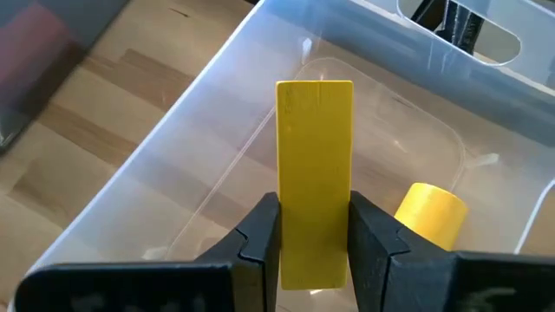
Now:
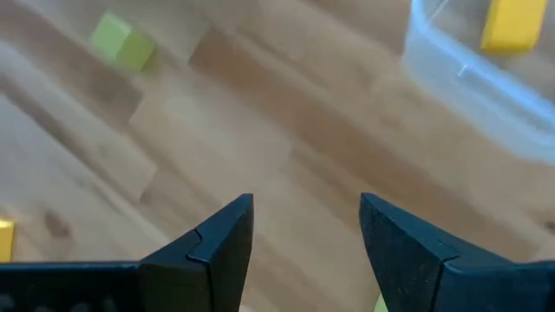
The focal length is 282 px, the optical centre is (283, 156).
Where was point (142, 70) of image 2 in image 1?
out of view
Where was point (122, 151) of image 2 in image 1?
out of view
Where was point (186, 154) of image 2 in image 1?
out of view
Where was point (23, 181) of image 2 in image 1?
out of view
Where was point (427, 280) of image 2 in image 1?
on the gripper
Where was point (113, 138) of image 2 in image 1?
out of view
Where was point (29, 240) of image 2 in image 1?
out of view
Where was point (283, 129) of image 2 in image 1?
out of view
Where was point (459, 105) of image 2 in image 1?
out of view
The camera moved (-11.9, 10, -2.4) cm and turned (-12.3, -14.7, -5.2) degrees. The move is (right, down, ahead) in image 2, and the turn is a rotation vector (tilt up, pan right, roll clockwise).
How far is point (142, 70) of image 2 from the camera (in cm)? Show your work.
Match in image 1: out of view, so can't triangulate
Depth by eye ≈ 25.1 cm
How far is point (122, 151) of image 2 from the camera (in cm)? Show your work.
Match in image 1: out of view, so can't triangulate
Depth by eye ≈ 25.2 cm
